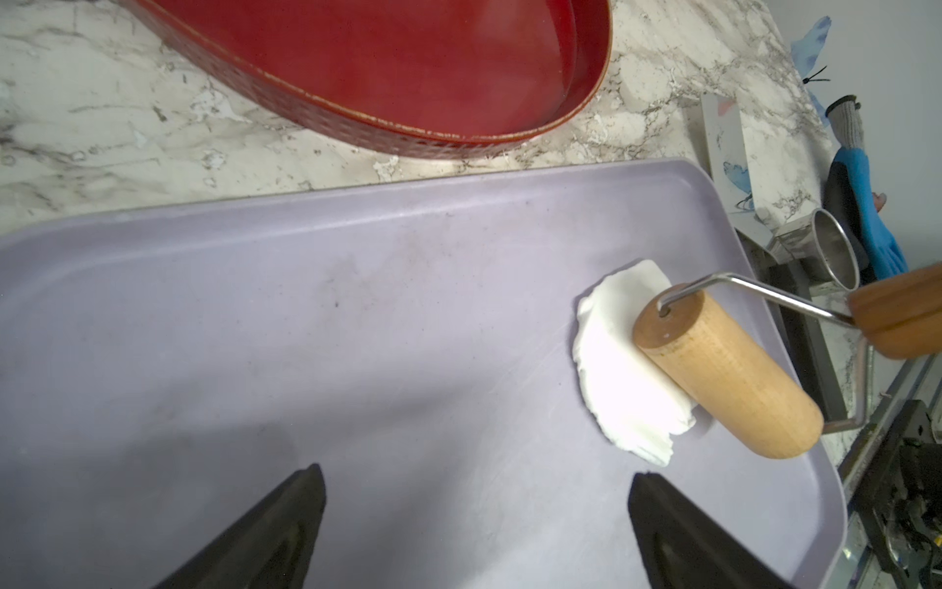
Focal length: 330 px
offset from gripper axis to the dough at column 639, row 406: Right 89 millimeters, then down 41 millimeters
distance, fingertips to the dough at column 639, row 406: 122 millimeters
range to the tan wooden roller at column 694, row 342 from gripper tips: 121 millimeters
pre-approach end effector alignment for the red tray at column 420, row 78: Left 29 millimeters, then up 107 millimeters
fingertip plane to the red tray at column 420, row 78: 142 millimeters
